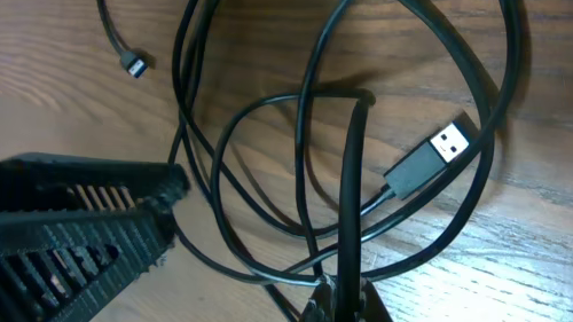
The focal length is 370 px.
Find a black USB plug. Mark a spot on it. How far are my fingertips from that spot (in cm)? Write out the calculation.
Where the fingertips would meet: at (337, 319), depth: about 9.5 cm
Black USB plug: at (424, 162), depth: about 15.5 cm
Forward = object depth - fingertip depth = 15.5 - 9.5 = 6.0 cm
Right of the fingertips: about 3.6 cm
Down from the fingertips: about -4.3 cm
Total distance = sqrt(forward^2 + right^2 + down^2) = sqrt(6.0^2 + 3.6^2 + (-4.3)^2) = 8.2 cm
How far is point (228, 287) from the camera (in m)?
0.267
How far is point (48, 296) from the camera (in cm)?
12.0
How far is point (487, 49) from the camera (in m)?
0.138
